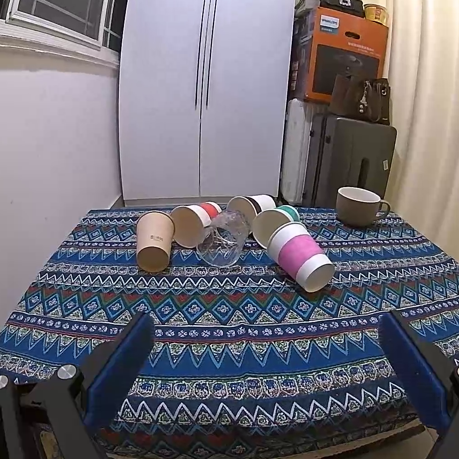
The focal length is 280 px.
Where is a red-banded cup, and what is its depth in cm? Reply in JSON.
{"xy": [195, 222], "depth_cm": 45.0}
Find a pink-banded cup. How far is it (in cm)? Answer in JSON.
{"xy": [301, 259], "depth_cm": 38.0}
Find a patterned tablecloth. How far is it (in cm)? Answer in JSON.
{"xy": [249, 341], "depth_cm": 30.2}
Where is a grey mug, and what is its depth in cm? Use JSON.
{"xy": [360, 206], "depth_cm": 57.0}
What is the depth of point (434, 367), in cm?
7.0
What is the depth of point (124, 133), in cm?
139.4
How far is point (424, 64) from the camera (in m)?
0.94
